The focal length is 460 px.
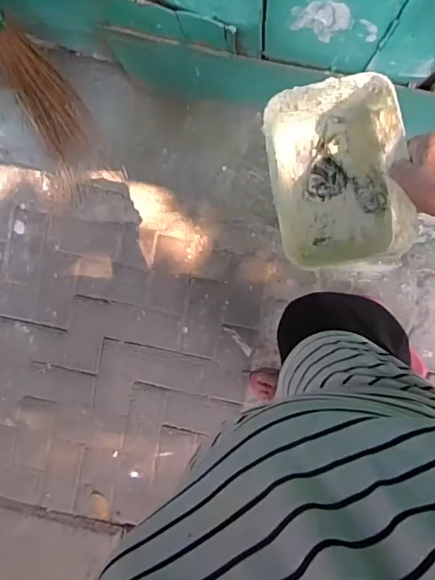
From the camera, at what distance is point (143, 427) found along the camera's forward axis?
1359 millimetres

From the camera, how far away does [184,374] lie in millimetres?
1333

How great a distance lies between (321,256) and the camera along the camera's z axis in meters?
0.580

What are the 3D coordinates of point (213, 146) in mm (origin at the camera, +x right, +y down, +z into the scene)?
(-10, -395, 1271)

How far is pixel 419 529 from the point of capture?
0.215 metres

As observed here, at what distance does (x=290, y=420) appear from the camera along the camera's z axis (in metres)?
0.308

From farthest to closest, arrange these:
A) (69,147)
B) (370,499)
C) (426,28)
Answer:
(69,147)
(426,28)
(370,499)

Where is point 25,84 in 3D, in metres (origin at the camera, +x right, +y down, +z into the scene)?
(-0.395, -0.424, 0.951)

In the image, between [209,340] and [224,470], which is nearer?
[224,470]

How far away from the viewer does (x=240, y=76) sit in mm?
1191

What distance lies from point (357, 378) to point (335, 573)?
350mm

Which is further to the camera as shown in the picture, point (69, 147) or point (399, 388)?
point (69, 147)

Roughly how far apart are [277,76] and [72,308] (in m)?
0.840

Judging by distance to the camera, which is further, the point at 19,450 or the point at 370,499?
the point at 19,450

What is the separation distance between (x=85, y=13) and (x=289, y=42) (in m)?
0.456

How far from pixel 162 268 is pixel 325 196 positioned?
77.9cm

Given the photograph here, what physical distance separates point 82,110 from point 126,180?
0.228 meters

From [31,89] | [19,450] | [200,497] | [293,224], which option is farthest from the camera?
[19,450]

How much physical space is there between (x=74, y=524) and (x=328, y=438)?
4.727 feet

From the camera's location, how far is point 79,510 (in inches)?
56.36

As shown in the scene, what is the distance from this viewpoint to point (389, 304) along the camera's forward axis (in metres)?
1.236

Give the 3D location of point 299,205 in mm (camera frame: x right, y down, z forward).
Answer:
(102, -106, 579)

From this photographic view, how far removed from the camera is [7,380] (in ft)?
4.562
